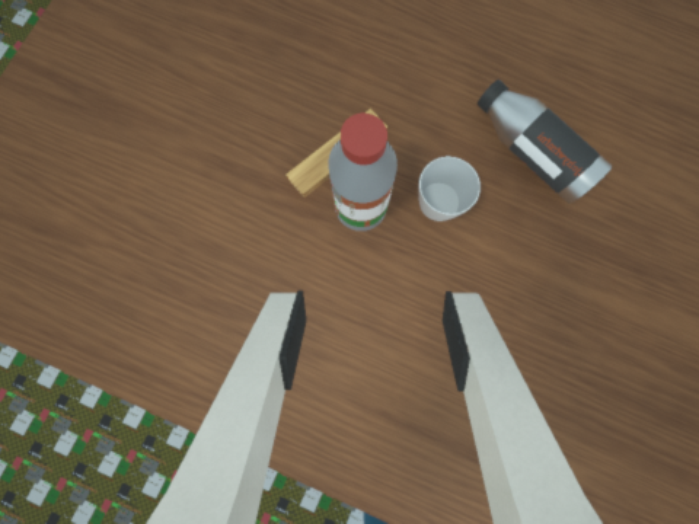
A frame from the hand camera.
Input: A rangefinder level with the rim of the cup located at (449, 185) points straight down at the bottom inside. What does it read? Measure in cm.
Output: 4.4cm
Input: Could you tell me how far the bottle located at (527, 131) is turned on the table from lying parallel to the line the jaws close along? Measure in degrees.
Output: 46°
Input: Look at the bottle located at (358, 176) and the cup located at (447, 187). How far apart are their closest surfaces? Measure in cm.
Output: 2.6cm
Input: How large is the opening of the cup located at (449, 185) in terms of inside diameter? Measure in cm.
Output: 5.2cm
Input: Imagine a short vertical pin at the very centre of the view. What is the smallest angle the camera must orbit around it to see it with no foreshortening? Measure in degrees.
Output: 80°
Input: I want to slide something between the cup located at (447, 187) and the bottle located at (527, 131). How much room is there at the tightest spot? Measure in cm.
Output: 5.8cm
